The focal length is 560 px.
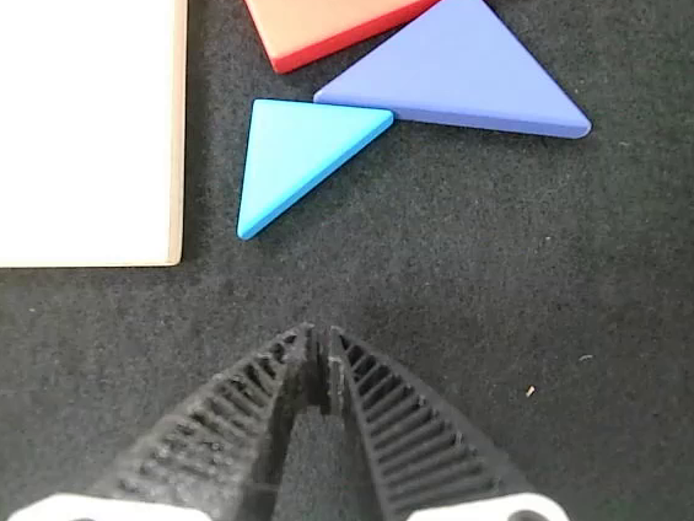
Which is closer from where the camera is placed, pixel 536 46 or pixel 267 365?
pixel 267 365

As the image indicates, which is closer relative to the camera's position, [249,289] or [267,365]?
[267,365]

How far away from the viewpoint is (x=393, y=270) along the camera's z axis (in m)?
0.138

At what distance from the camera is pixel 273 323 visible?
0.139m

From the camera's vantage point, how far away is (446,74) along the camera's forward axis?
0.135m

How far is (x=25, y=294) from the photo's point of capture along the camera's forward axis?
14.5 cm

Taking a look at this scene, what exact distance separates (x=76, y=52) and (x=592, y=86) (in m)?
0.133

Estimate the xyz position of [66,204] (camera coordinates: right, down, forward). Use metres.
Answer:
(-0.072, -0.014, 0.145)

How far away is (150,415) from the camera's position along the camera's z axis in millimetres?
140

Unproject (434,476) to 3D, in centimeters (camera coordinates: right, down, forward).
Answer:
(1.3, 3.3, 8.5)

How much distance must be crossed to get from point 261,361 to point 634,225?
93mm

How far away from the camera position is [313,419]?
0.136 m

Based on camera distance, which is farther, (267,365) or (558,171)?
(558,171)

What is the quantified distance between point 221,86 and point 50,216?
0.055 metres

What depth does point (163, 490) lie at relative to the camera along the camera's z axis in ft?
0.269

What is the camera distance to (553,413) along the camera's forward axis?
13.1 centimetres

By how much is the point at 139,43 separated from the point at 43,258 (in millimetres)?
61

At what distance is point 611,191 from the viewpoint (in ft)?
0.442

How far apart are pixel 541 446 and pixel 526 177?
0.211ft

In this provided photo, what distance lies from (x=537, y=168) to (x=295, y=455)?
91mm

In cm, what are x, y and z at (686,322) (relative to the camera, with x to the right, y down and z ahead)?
(7.9, 1.5, 13.0)
